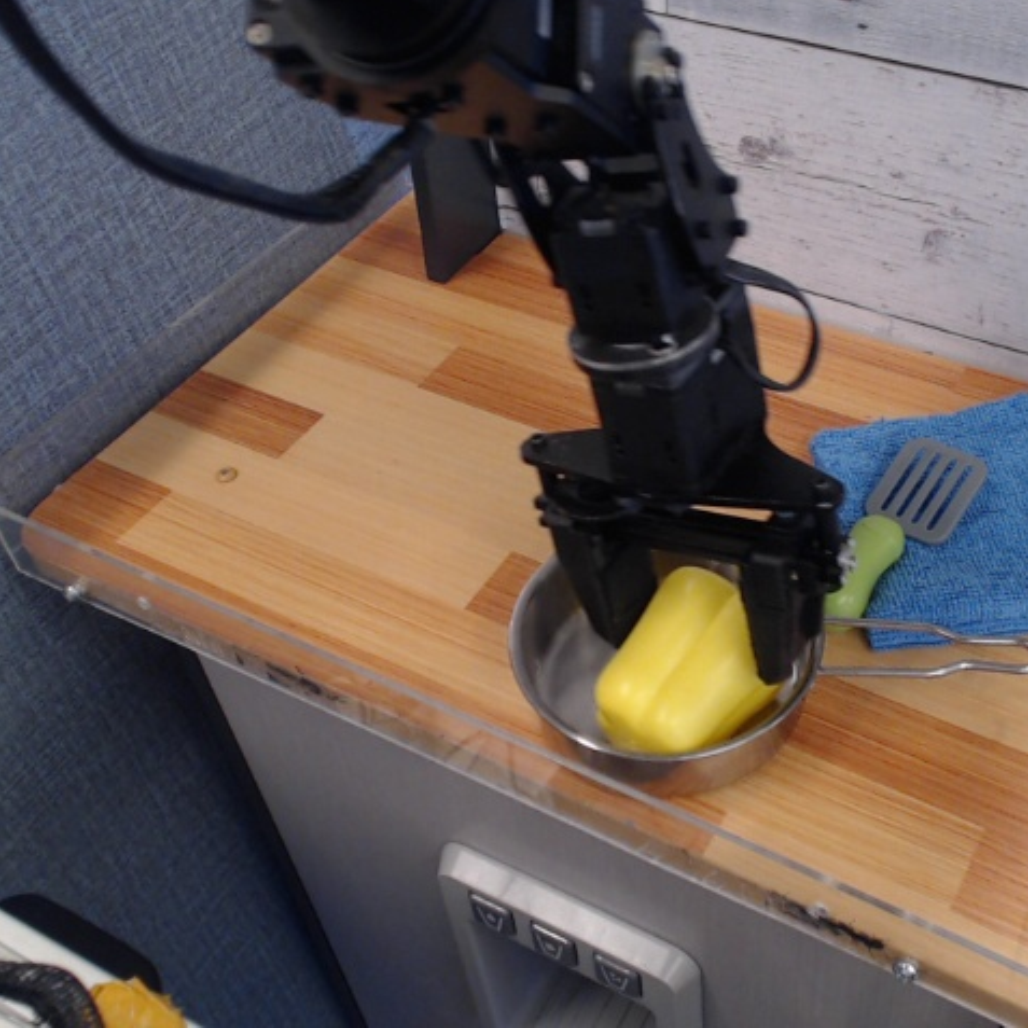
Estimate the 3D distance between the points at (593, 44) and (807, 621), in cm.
18.7
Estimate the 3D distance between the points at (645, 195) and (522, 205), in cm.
3.0
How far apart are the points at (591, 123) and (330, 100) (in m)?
0.05
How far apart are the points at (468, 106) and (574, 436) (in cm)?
14.3
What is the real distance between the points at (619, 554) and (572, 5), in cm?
18.1
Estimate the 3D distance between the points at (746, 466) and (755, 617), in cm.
4.2
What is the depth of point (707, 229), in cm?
32.6
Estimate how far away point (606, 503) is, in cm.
39.2
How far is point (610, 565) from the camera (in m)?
0.40
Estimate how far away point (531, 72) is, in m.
0.26
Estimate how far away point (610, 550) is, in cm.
39.8
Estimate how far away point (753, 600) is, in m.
0.36
